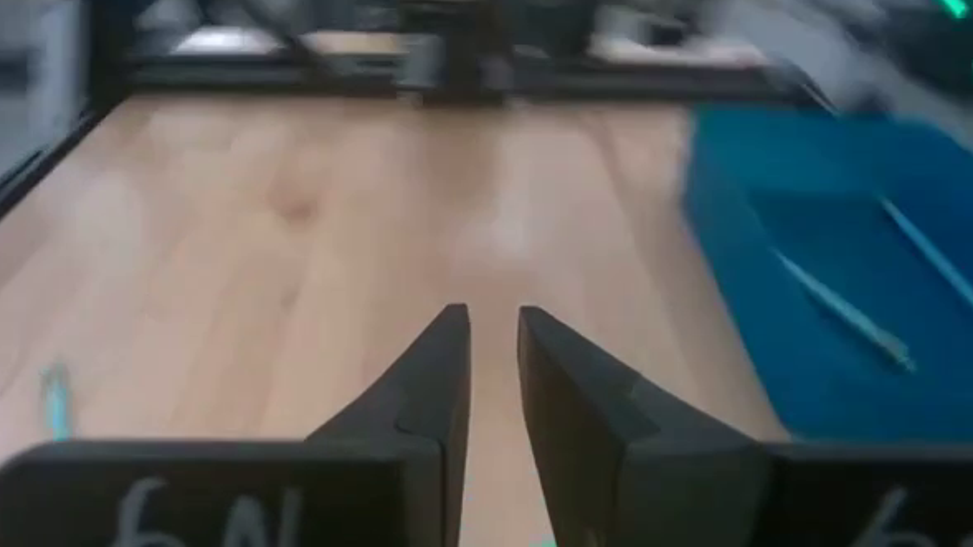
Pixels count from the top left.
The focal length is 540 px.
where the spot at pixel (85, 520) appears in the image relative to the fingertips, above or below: below
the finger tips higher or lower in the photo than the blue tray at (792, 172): lower
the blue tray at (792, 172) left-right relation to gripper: right
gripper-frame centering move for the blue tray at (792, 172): 27.0 centimetres right / 4.1 centimetres down
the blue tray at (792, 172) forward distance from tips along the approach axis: 33.2 centimetres
